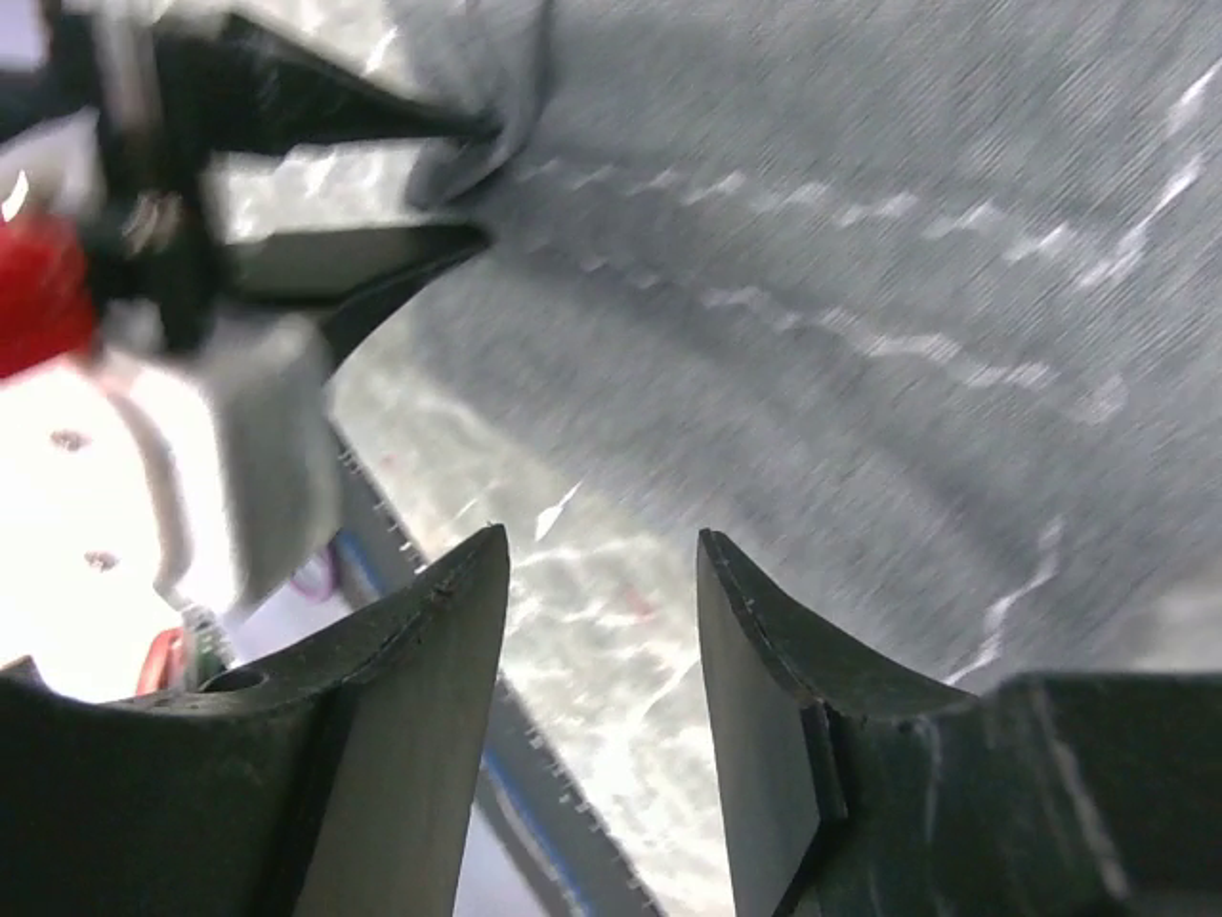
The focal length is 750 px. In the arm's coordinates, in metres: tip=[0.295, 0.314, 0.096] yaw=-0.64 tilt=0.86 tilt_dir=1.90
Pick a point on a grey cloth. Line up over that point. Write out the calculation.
Grey cloth: at (850, 281)
Spot straight below the gripper: (816, 431)
Gap right in the picture ≈ 0.005 m
Gap up in the picture ≈ 0.041 m
Picture right, in the arm's axes = (cos(yaw), sin(yaw)) = (cos(-0.64), sin(-0.64)) = (0.802, -0.597)
Picture up, in the arm's axes = (-sin(yaw), cos(yaw)) = (0.597, 0.802)
Move = gap right × picture right + gap up × picture up = 0.005 × (0.802, -0.597) + 0.041 × (0.597, 0.802) = (0.028, 0.030) m
Target = tip + move = (0.295, 0.314) + (0.028, 0.030) = (0.323, 0.344) m
Length of the move = √(0.028² + 0.030²) = 0.041 m
Lined up already (within 0.02 m)? 0.041 ≥ 0.02, so no
